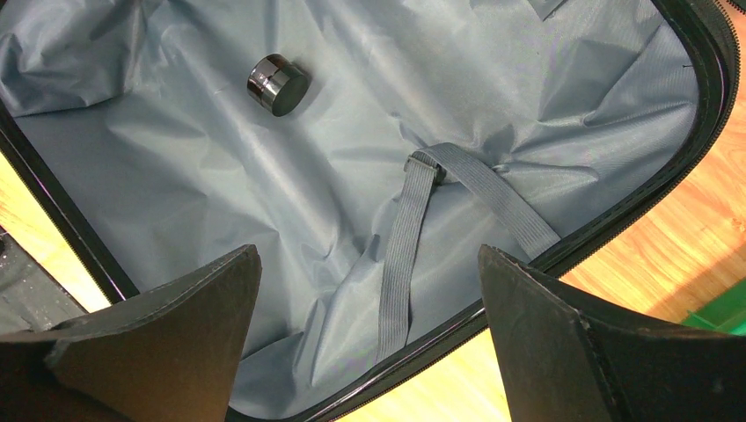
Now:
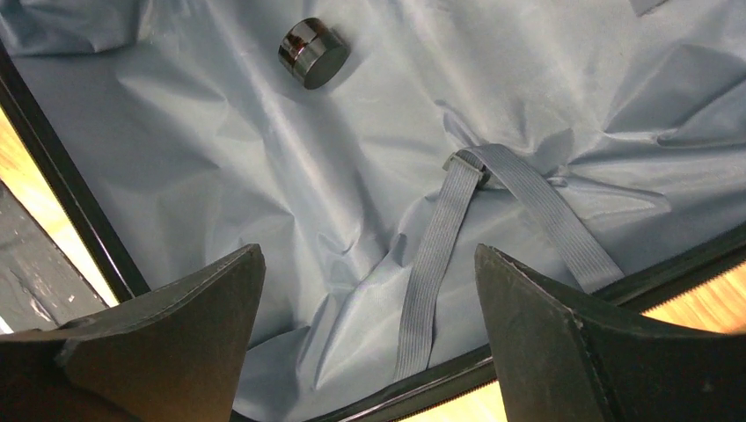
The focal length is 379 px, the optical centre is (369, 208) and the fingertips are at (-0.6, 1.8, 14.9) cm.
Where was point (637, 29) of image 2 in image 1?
[545, 31]
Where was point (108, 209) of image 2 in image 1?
[108, 241]
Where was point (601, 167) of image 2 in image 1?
[538, 151]
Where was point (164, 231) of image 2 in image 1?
[160, 257]
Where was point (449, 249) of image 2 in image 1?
[415, 240]
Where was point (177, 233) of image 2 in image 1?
[172, 258]
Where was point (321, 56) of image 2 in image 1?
[284, 85]
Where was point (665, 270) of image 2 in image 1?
[590, 228]
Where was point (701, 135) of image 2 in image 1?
[614, 113]
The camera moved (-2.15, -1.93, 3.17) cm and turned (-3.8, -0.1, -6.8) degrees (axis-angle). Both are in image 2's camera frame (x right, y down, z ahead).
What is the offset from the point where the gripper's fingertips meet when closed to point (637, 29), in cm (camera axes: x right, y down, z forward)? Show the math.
Same point in image 1: (545, 31)
Lens distortion: small
Without the rotation = (545, 31) rotated by (3.8, 0.1, 6.8) degrees = (573, 22)
Parallax in x = 573 − 637 = -64 px
Pixels from centre = 573 − 369 = 204 px
Depth = (focal length × move right − pixels from centre × move ahead) ÷ parallax = (379 × (-2.15) − 204 × 3.17) ÷ (-64) = (-814.85 − 646.68) ÷ (-64) = -1461.53 ÷ (-64) = 22.8 cm
Right of the camera ≈ 16.4 cm
Down from the camera ≈ -11.0 cm
Offset = (right, down, depth) − fingertips = (16.4, -11.0, 22.8) − (-0.6, 1.8, 14.9) = (17.0, -12.8, 7.9) cm
Would the fingertips close on that exact spot? no
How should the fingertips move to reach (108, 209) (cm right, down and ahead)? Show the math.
Same point in image 1: (108, 241)
Lens distortion: small
Without the rotation = (108, 241) rotated by (3.8, 0.1, 6.8) degrees = (109, 185)
Parallax in y = 185 − 209 = -24 px
Pixels from centre = 185 − 208 = -23 px
Depth = (focal length × move down − pixels from centre × move ahead) ÷ parallax = (379 × (-1.93) − (-23) × 3.17) ÷ (-24) = (-731.47 − (-72.91)) ÷ (-24) = -658.56 ÷ (-24) = 27.4 cm
Right of the camera ≈ -19.1 cm
Down from the camera ≈ 0.1 cm
Offset = (right, down, depth) − fingertips = (-19.1, 0.1, 27.4) − (-0.6, 1.8, 14.9) = (-18.5, -1.7, 12.5) cm
Would the fingertips close on that exact spot? no
